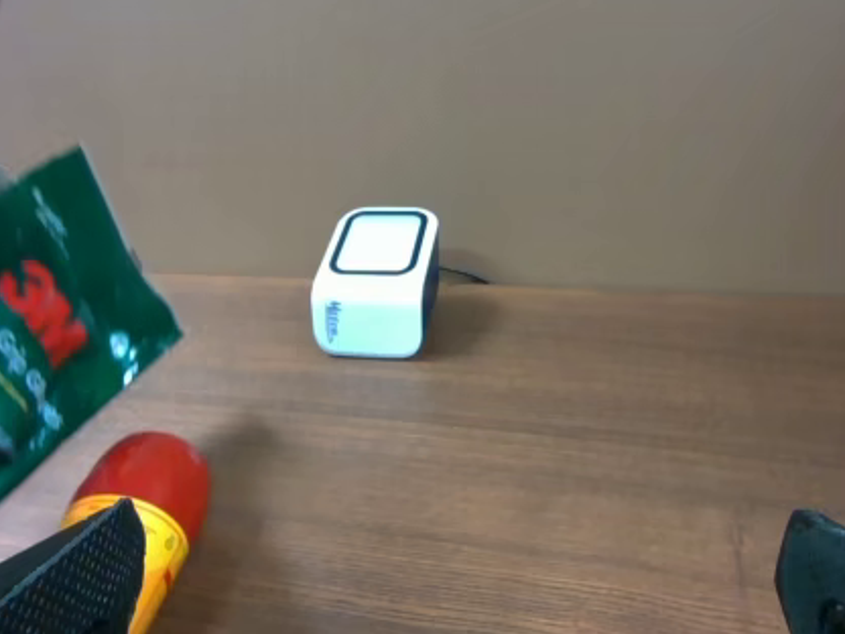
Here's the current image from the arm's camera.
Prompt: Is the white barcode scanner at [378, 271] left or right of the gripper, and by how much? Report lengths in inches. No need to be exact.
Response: left 3

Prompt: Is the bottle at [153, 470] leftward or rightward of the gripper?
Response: left

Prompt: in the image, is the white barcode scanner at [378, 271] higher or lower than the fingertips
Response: higher

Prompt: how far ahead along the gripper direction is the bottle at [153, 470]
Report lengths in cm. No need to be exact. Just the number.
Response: 18

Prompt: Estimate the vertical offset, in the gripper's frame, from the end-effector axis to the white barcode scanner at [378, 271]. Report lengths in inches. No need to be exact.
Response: down 5

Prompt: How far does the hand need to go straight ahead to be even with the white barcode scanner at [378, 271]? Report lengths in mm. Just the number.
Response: 412

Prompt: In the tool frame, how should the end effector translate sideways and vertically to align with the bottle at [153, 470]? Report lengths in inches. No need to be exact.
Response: left 6, then down 5

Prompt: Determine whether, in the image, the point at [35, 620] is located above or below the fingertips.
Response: below

